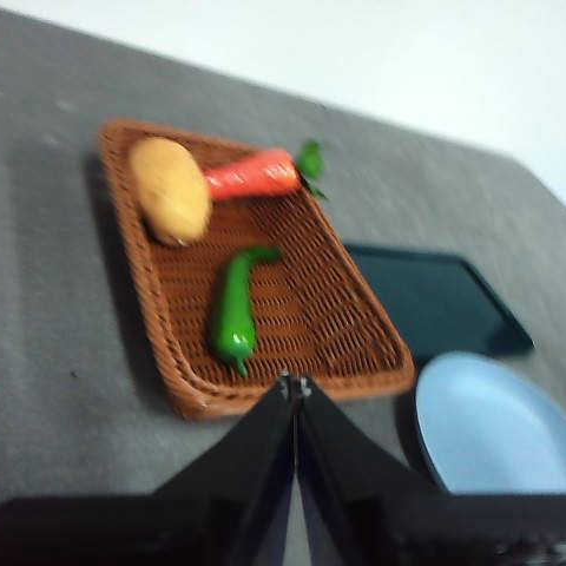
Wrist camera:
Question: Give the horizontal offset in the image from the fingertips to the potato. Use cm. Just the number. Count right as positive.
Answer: -9.3

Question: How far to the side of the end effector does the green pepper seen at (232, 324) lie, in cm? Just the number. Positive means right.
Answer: -4.3

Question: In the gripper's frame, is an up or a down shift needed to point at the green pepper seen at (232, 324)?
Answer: down

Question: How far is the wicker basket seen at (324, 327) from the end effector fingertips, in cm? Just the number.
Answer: 31.5

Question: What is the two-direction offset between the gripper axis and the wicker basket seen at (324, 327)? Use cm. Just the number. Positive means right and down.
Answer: 2.5, 11.9

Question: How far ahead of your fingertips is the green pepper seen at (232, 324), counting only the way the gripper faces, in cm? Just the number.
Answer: 22.3

